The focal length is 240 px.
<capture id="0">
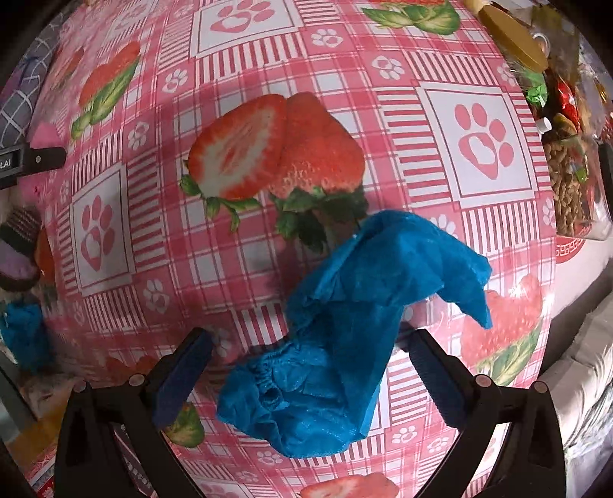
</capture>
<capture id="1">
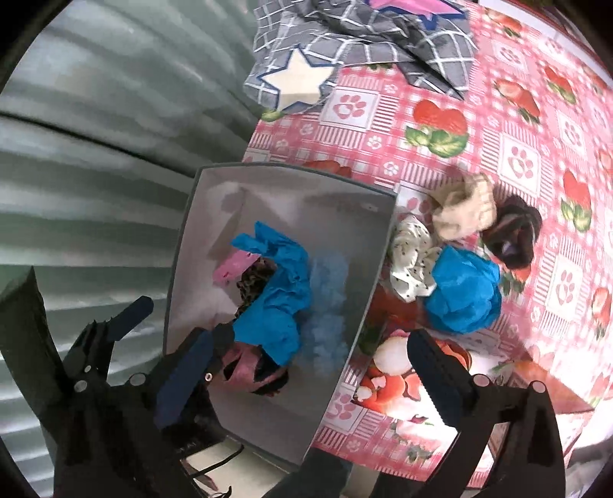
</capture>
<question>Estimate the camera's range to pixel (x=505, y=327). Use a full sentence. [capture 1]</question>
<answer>The z-distance from the camera to pixel (x=505, y=327) is 8.0 in.</answer>
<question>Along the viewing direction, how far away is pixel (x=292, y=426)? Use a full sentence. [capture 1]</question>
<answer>The distance between the lens and pixel (x=292, y=426) is 9.8 in.</answer>
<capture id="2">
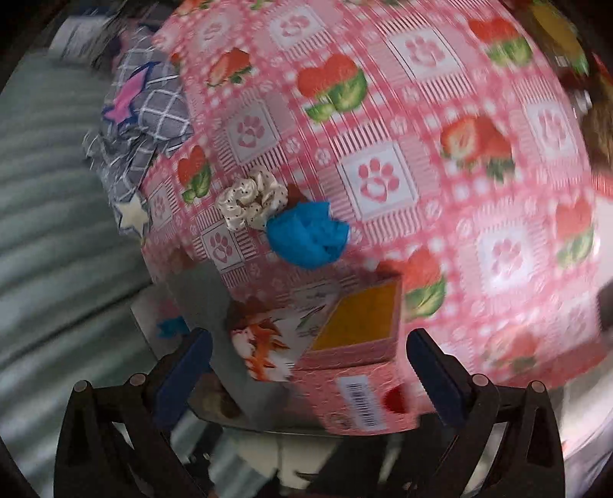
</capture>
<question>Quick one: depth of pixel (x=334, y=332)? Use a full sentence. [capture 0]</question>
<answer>From the lens, pixel (x=334, y=332) is about 3.4 in away.</answer>
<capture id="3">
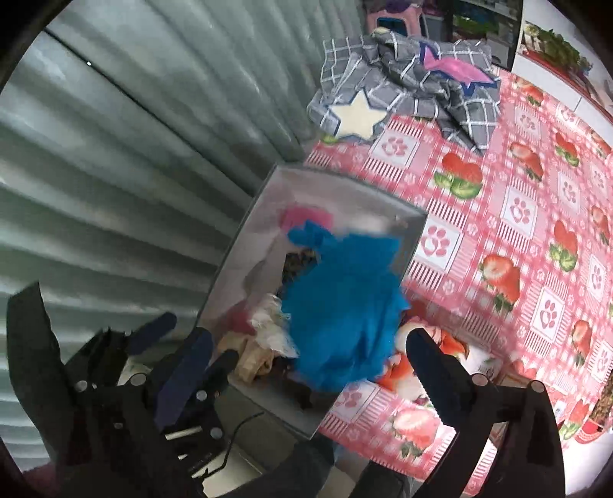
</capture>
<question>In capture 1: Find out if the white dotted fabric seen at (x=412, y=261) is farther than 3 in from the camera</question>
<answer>yes</answer>
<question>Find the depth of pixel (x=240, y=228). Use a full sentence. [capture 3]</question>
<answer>Measured from the camera, pixel (x=240, y=228) is 11.5 in away.</answer>
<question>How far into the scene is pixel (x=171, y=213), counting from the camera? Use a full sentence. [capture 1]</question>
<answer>Pixel (x=171, y=213) sits 25.6 in from the camera.</answer>
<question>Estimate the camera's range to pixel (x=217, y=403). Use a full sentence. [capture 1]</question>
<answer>The z-distance from the camera to pixel (x=217, y=403) is 9.8 in.</answer>
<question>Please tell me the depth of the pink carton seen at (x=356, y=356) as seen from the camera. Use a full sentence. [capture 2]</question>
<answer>From where the picture was taken, the pink carton seen at (x=356, y=356) is about 5.6 in away.</answer>
